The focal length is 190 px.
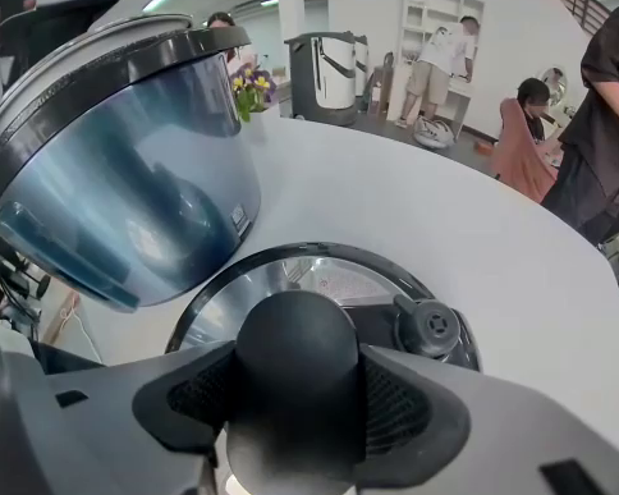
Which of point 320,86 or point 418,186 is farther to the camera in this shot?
point 320,86

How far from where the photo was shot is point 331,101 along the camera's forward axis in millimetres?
1872

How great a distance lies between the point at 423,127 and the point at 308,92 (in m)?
1.313

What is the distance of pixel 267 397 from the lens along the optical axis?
0.079m

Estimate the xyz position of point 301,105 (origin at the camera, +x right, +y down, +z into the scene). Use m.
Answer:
(-0.086, -1.704, 2.017)

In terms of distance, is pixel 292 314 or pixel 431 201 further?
pixel 431 201

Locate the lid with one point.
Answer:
(307, 269)

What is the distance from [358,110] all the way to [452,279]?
10.182 ft

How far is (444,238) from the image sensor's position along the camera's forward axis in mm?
210

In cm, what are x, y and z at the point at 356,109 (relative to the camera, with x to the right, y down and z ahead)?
(59.8, -173.5, 210.9)

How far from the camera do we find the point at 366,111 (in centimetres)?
243.6

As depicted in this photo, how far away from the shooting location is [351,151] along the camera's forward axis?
33.0cm

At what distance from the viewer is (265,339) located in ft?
0.299

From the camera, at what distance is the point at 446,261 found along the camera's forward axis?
0.192 m

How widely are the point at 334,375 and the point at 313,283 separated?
7.5 cm

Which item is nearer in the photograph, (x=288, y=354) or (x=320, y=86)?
(x=288, y=354)

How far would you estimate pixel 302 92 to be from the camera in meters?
1.889

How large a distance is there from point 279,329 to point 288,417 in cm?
4.4

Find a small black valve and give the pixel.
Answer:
(434, 328)
